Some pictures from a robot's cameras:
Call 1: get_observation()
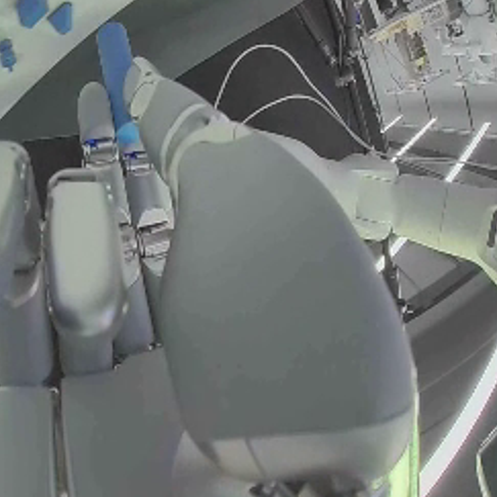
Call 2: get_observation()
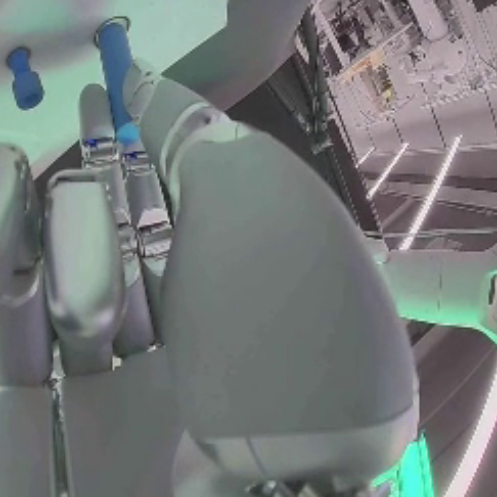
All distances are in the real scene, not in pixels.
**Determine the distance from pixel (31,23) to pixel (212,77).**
271 millimetres.

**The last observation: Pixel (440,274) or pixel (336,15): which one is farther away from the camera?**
Pixel (336,15).

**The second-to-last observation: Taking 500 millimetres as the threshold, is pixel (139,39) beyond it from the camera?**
No.

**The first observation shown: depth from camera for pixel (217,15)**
390 millimetres.

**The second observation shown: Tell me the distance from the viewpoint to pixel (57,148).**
198 millimetres.

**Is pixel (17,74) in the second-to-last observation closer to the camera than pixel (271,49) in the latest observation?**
Yes.

